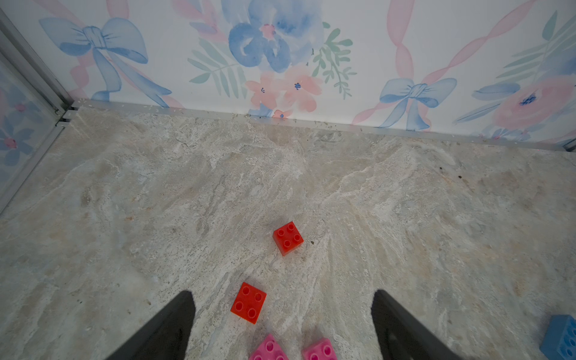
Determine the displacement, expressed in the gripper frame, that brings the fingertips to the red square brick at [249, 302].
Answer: Left: 4.0 centimetres, down: 13.1 centimetres, forward: 8.6 centimetres
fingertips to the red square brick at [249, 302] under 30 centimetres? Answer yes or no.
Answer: Yes
